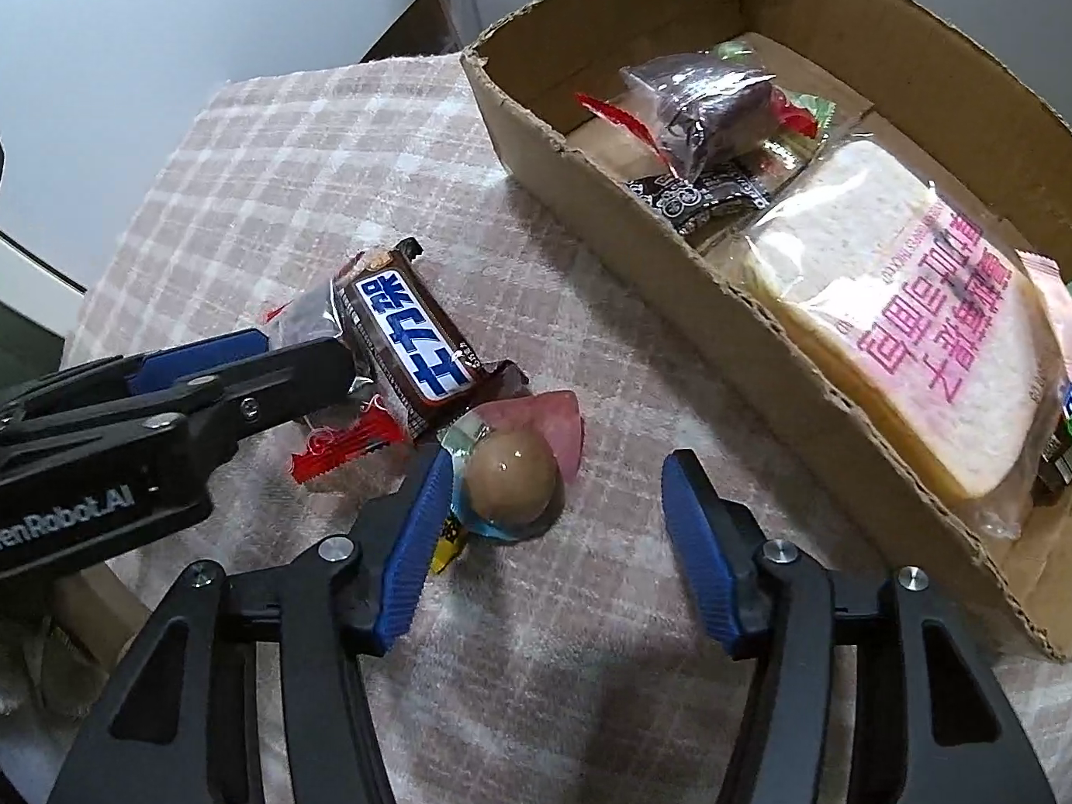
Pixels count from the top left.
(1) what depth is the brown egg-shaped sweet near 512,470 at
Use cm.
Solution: Roughly 12.6 cm.
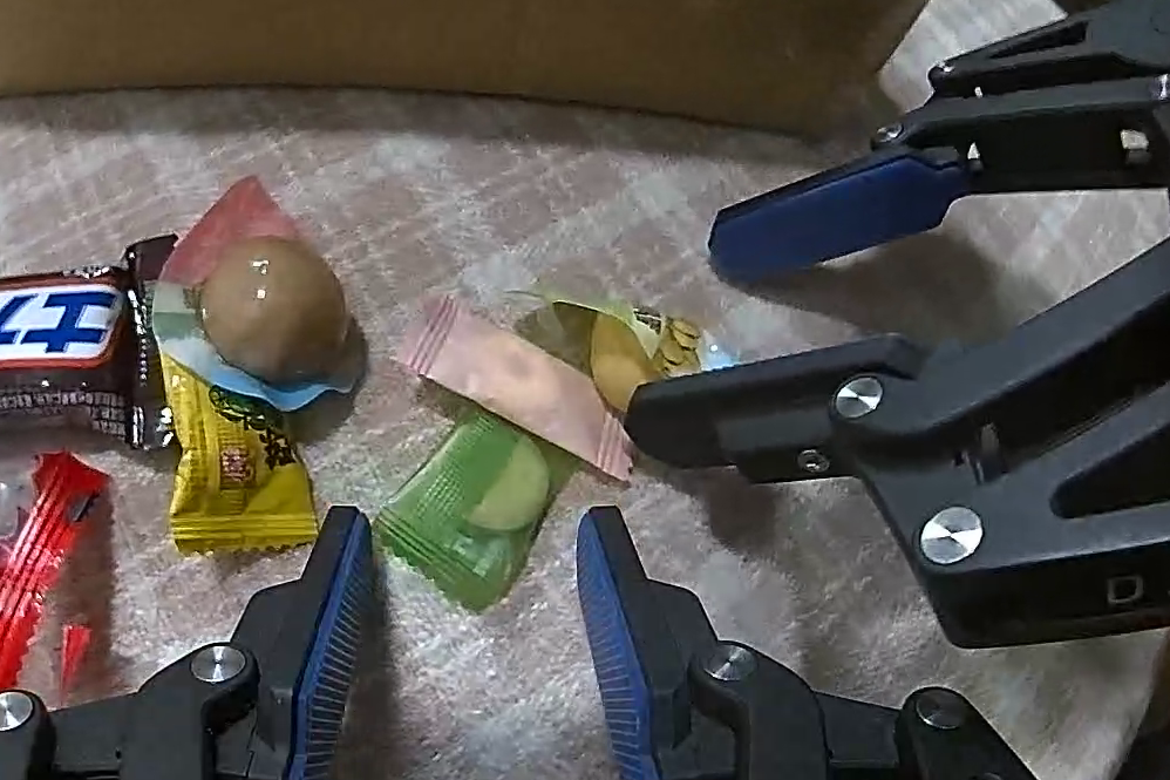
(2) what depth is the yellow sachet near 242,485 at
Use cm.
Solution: Roughly 11.5 cm.
